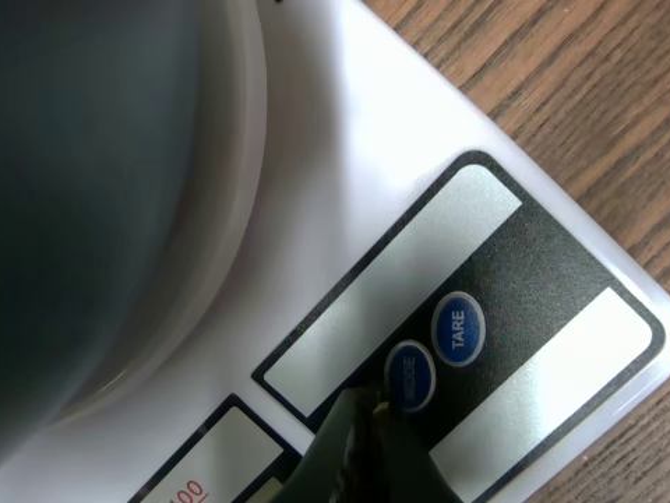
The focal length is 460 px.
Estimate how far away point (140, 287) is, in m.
0.093
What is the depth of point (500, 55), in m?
0.108
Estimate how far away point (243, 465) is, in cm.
10.3
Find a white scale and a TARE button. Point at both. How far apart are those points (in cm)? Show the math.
White scale: pixel (411, 211), depth ≈ 9.2 cm
TARE button: pixel (458, 320), depth ≈ 9.4 cm
Offset in the image plane ≈ 2.4 cm
Depth offset = 9.4 − 9.2 = 0.2 cm
Straight-line distance = √(offset in the image plane² + depth offset²) = √(2.4² + 0.2²) = 2.4 cm
